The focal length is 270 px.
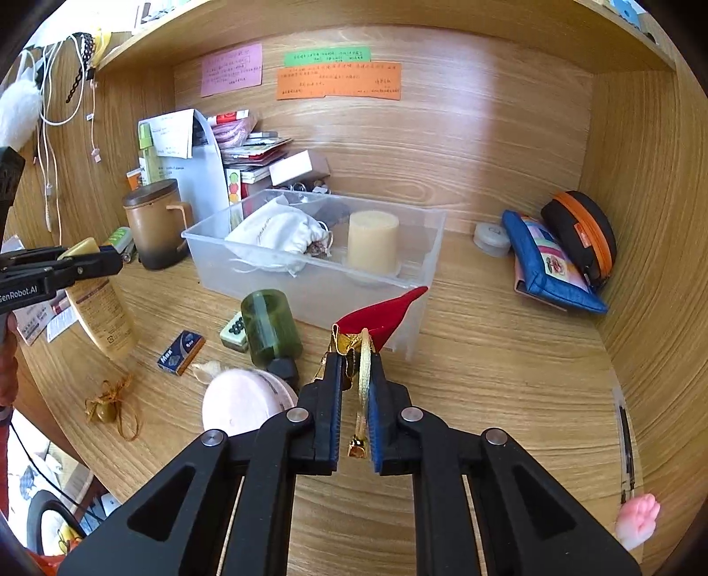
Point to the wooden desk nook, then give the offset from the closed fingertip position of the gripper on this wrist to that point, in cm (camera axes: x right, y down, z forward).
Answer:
(487, 355), offset (12.6, 2.0, 9.7)

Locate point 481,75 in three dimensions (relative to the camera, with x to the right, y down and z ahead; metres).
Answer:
(0.193, -0.321, 0.270)

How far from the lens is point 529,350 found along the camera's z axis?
0.227 meters

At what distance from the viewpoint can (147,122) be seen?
287mm

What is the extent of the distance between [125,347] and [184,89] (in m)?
0.533

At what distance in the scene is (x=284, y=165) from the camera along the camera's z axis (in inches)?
14.64

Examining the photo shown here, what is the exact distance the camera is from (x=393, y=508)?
126 mm

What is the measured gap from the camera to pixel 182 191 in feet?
1.242

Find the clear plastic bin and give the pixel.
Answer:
(309, 283)

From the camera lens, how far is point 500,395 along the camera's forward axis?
0.624ft

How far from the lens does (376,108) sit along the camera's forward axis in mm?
350

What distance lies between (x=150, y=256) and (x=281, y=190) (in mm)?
213

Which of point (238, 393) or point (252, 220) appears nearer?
point (238, 393)

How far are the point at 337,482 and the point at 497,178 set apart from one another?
0.443 metres

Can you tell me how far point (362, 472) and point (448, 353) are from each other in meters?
0.129

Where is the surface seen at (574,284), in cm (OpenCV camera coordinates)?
(25.7, -1.1, 23.5)

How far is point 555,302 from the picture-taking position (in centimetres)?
27.4

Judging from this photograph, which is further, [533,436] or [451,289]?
[451,289]

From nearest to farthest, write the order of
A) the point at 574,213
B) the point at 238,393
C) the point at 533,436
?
1. the point at 238,393
2. the point at 533,436
3. the point at 574,213
